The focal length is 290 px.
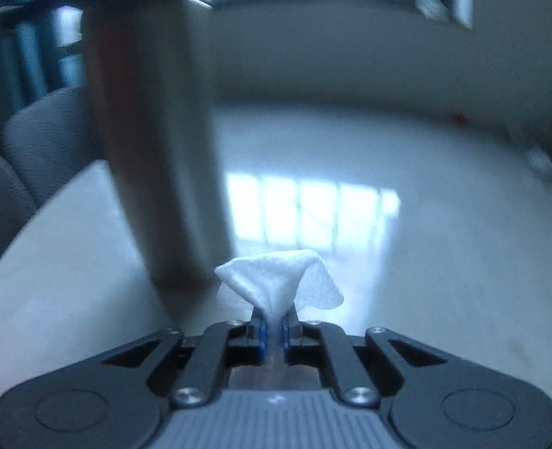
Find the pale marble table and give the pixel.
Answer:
(416, 252)

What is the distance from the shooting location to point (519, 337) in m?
0.146

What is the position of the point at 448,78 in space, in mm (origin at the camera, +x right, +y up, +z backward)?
(419, 372, -569)

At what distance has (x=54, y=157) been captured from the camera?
667 mm

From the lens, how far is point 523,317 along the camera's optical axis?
6.28 inches

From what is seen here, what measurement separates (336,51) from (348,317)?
65.1cm

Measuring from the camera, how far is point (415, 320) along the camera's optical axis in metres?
0.174

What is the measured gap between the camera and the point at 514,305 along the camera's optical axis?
17.0 cm

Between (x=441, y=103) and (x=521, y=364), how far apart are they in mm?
673

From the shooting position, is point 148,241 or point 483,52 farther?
point 483,52

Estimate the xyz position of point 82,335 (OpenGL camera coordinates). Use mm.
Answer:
(-141, -76, -167)

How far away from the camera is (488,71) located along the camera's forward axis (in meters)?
0.516

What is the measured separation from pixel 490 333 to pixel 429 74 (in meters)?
0.655

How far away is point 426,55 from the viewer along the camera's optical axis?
55.6 cm

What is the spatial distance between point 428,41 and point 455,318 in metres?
0.668

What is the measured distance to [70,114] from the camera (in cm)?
71.9

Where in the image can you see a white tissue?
(279, 277)
